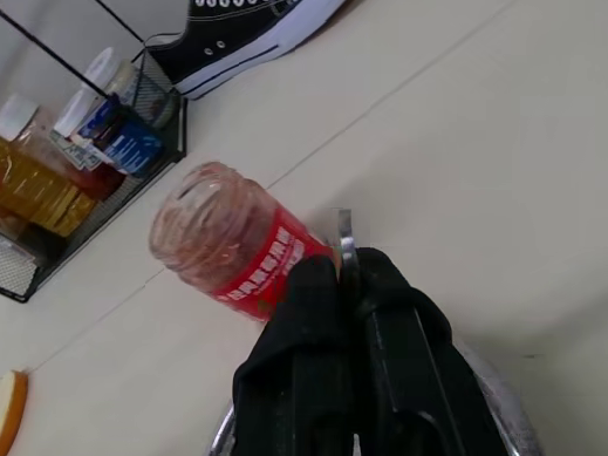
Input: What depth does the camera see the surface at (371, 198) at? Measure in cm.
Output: 25.8
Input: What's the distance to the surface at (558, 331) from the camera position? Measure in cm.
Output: 15.5
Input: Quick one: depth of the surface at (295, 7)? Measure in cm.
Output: 39.4
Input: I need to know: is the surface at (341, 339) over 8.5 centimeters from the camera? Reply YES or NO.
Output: NO
